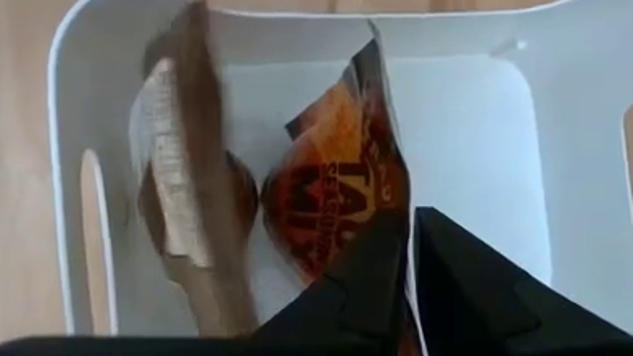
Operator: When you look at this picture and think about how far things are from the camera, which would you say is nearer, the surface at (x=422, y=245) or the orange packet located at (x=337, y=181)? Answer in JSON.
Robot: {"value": "surface at (x=422, y=245)"}
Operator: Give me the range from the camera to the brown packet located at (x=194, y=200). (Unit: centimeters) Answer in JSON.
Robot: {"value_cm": 13.5}
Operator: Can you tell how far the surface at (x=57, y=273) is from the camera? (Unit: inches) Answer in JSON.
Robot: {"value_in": 7.6}
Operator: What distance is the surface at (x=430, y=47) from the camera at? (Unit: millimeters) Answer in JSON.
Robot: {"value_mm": 216}
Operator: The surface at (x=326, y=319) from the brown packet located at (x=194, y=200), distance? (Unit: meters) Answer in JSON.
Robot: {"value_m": 0.081}
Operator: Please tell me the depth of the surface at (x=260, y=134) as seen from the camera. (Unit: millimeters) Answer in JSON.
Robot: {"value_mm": 208}
